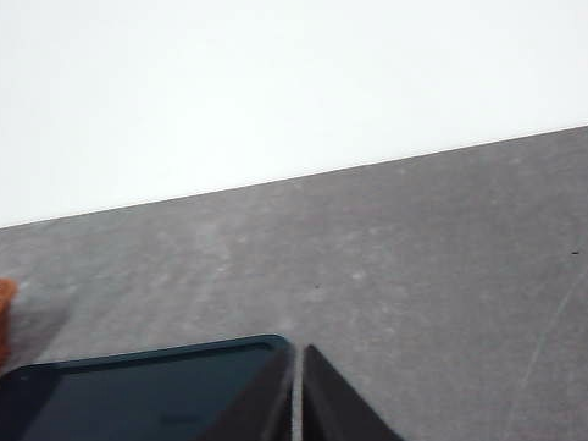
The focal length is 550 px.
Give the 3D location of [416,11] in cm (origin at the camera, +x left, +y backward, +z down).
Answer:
(-14.5, -66.0, -24.7)

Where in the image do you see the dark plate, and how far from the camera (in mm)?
(100, 430), 403 mm

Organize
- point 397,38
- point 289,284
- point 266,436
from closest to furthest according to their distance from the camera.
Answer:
point 266,436, point 289,284, point 397,38

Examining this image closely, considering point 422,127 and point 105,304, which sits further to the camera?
point 422,127

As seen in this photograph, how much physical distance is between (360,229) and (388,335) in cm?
18.6

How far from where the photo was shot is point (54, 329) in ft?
1.821

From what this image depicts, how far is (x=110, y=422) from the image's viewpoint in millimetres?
409

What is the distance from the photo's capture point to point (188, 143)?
0.766m

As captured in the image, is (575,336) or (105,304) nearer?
(575,336)

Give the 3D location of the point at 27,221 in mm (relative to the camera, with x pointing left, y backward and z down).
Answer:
(412, -855, 2)

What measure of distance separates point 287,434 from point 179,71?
26.57 inches

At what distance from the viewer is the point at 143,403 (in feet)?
1.373

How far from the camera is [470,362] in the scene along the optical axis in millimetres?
383

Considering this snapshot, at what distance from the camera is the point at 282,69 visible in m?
0.706

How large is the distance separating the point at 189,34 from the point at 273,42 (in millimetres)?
107

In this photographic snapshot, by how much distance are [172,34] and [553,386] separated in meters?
0.585

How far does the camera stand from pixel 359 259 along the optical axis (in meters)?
0.540

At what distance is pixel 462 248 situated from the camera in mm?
514
